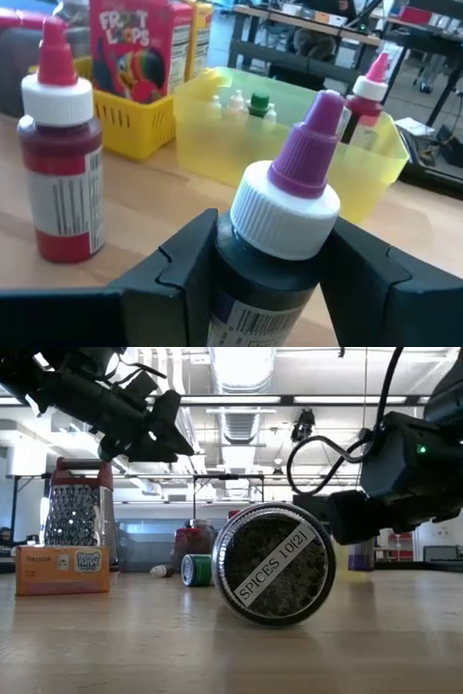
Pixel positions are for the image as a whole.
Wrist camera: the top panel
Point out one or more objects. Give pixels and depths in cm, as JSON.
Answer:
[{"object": "white cap", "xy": [58, 103], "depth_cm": 12.9}, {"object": "dark bottle", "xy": [273, 240], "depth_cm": 7.4}]

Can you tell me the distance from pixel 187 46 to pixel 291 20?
8.178ft

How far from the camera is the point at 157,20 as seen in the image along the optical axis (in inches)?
9.67

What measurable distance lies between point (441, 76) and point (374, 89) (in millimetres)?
6344

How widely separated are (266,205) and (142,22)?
0.763 feet

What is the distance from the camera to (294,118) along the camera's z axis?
334 millimetres

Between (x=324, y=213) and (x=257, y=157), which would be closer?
(x=324, y=213)

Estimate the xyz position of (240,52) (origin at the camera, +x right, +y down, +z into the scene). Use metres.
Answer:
(0.083, -1.059, 2.723)

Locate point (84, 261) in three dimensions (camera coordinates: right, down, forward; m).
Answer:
(-0.081, 0.049, 0.175)

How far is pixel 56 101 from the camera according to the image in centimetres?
12.8

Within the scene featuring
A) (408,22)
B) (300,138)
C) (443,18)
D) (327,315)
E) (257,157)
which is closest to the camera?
(300,138)

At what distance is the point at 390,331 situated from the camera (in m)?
0.061

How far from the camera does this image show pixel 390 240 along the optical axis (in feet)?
0.787

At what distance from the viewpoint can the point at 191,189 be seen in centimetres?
25.1

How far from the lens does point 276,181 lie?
76 millimetres

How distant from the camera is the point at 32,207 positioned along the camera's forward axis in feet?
0.515

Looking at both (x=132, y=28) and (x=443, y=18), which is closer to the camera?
(x=132, y=28)

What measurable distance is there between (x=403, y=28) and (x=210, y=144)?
3230mm
